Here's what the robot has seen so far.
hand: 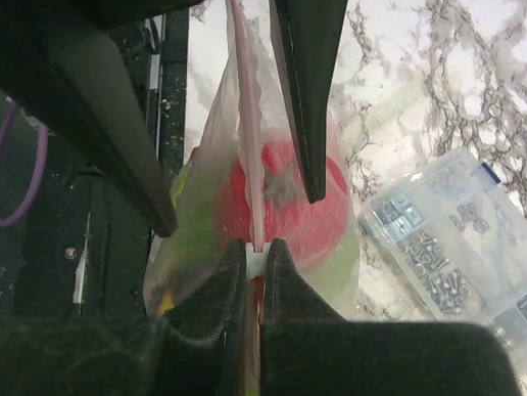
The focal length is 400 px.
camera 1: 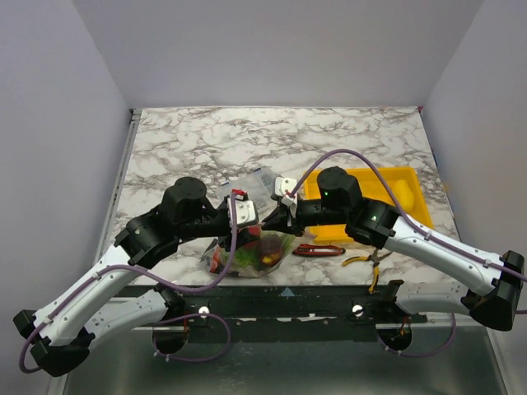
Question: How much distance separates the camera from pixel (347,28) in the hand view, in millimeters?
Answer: The camera is 523 millimeters from pixel (347,28) in the hand view.

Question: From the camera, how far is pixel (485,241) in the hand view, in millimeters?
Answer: Looks like 412 millimeters.

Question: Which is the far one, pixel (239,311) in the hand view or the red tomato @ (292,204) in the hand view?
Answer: The red tomato @ (292,204) in the hand view is further away.

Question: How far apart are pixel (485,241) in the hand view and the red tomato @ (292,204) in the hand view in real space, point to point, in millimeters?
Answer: It's about 317 millimeters.

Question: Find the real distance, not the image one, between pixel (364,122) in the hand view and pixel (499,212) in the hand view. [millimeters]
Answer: 177 millimeters

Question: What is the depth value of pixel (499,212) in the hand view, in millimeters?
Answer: That's 418 millimeters.

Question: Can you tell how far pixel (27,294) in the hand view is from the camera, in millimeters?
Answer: That's 389 millimeters.

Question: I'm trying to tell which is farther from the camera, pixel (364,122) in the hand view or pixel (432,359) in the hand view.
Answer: Pixel (364,122) in the hand view is farther.

